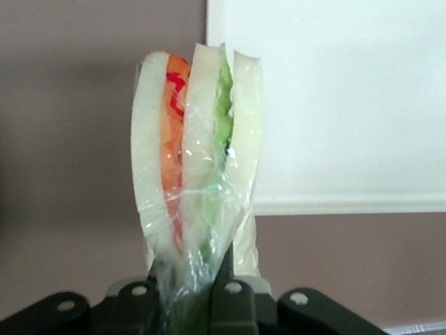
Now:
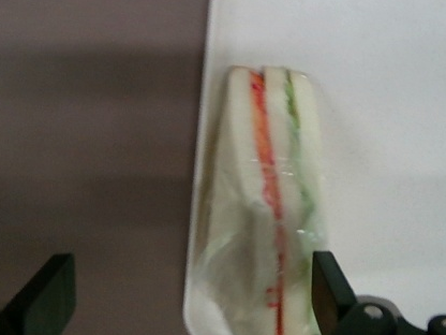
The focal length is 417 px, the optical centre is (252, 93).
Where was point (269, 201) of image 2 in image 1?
moved
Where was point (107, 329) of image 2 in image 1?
hidden
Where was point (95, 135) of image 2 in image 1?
[125, 54]
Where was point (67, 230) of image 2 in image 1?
[107, 131]
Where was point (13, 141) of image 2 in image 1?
[60, 64]
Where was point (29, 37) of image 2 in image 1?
out of view
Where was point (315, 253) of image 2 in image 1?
on the gripper
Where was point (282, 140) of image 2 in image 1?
moved
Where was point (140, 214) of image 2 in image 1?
hidden
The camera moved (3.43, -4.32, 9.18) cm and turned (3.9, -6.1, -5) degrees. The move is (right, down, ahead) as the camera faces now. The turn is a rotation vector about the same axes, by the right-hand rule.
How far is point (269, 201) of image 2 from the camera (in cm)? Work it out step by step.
Match in image 1: it moved, so can't triangulate
Depth ~ 17.5 cm
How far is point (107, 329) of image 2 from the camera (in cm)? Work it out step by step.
Match in image 1: hidden, so can't triangulate
Depth ~ 29.0 cm
